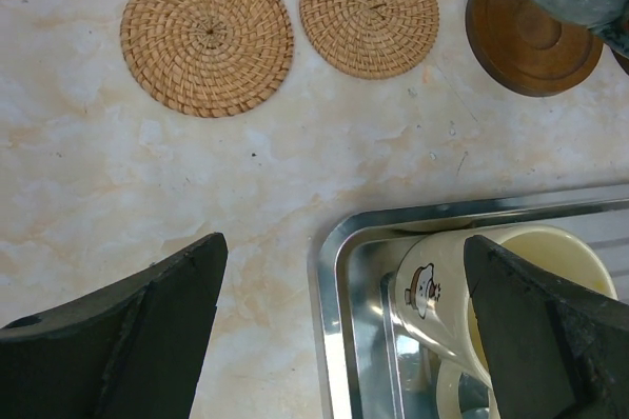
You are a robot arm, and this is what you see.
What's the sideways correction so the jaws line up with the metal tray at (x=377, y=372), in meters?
0.02 meters to the right
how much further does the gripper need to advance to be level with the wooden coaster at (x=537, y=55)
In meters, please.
0.19 meters
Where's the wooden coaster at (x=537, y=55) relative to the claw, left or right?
right
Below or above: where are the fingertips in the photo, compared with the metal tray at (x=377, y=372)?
above
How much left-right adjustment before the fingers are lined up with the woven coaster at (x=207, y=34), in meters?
0.09 meters to the left
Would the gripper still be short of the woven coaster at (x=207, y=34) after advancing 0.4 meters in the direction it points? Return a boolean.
false
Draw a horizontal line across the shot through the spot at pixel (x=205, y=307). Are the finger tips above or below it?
above
